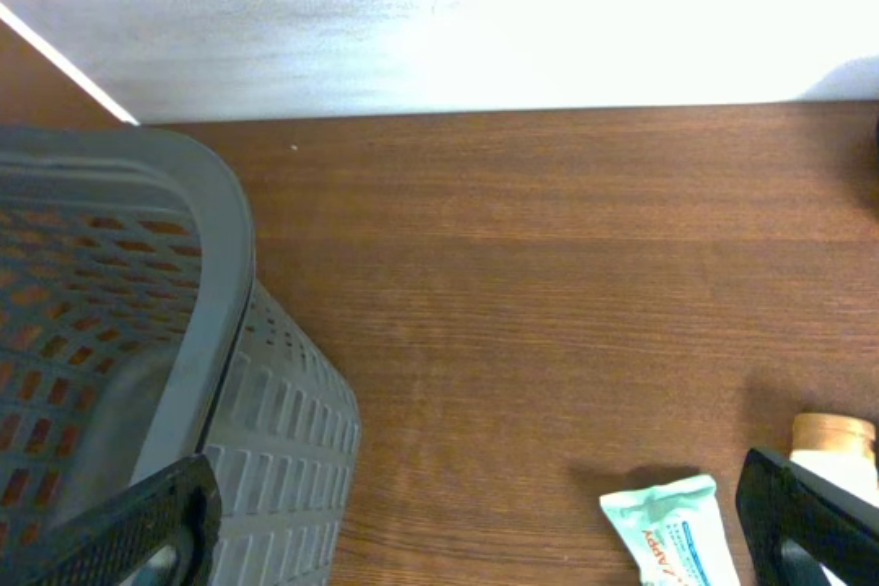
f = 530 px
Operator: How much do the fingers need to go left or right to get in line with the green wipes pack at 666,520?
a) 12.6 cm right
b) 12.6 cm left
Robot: a
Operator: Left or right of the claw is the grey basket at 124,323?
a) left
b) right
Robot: a
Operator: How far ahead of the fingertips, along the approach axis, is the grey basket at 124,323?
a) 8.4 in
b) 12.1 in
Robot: b
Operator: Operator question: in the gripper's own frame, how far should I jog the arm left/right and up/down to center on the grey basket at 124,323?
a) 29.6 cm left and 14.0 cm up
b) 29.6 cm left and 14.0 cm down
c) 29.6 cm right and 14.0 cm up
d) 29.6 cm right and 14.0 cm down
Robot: b
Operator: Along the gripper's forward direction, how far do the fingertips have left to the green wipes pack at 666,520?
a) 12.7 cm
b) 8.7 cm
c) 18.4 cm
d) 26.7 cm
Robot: c
